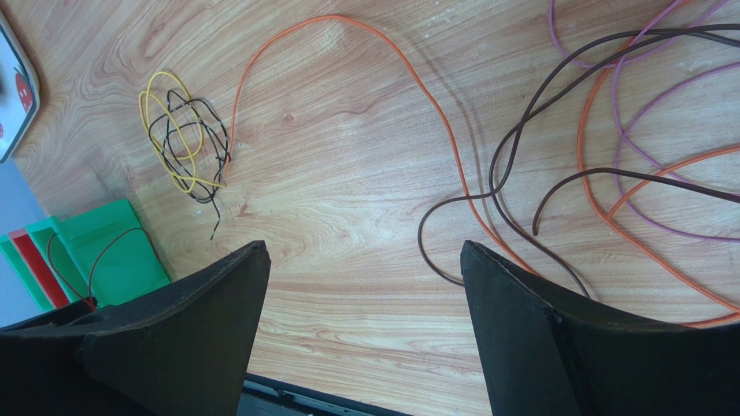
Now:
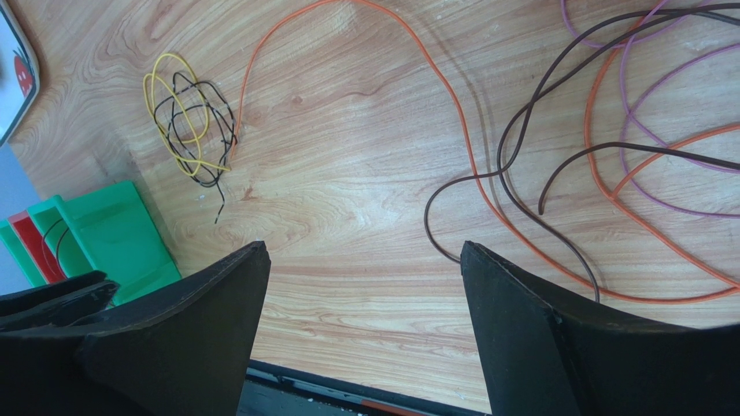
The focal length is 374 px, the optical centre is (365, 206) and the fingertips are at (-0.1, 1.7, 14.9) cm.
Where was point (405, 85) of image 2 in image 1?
[395, 103]
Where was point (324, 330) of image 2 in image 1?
[321, 347]
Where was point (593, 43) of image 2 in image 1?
[583, 63]
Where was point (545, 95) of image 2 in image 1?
[536, 115]
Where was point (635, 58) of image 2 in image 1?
[627, 78]
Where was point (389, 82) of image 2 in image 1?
[379, 101]
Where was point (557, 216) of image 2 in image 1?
[552, 237]
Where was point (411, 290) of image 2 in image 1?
[407, 308]
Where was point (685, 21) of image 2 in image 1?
[677, 41]
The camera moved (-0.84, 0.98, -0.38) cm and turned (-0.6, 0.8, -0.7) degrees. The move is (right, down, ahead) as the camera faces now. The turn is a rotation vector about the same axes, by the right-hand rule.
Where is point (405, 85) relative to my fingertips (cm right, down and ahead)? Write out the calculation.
Match in image 1: (395, 103)
Lens distortion: small
Without the rotation = (395, 103) rotated by (0.6, -0.8, 0.7) degrees = (391, 99)
Shift in x = 391 − 405 = -14 px
Pixels from centre = 391 − 365 = 26 px
Depth = (focal length × move right − pixels from centre × move ahead) / shift = (374 × (-0.84) − 26 × (-0.38)) / (-14) = (-314.16 − (-9.88)) / (-14) = -304.28 / (-14) = 21.7 cm
Right of the camera = (x − centre x) × depth / focal length = (405 − 365) × 21.7 / 374 = 2.3 cm
Down from the camera = (y − centre y) × depth / focal length = (85 − 206) × 21.7 / 374 = -7.0 cm
From the fingertips = (right, down, depth) − fingertips = (2.3, -7.0, 21.7) − (-0.1, 1.7, 14.9) = (2.4, -8.7, 6.8) cm
Is that point where the fingertips would close? no
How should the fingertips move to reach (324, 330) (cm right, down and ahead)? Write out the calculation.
Match in image 1: (321, 347)
Lens distortion: small
Without the rotation = (321, 347) rotated by (0.6, -0.8, 0.7) degrees = (314, 342)
Shift in y = 342 − 330 = 12 px
Pixels from centre = 342 − 206 = 136 px
Depth = (focal length × move down − pixels from centre × move ahead) / shift = (374 × 0.98 − 136 × (-0.38)) / 12 = (366.52 − (-51.68)) / 12 = 418.2 / 12 = 34.9 cm
Right of the camera = (x − centre x) × depth / focal length = (324 − 365) × 34.9 / 374 = -3.8 cm
Down from the camera = (y − centre y) × depth / focal length = (330 − 206) × 34.9 / 374 = 11.6 cm
From the fingertips = (right, down, depth) − fingertips = (-3.8, 11.6, 34.9) − (-0.1, 1.7, 14.9) = (-3.7, 9.9, 20.0) cm
Is that point where the fingertips would close? no
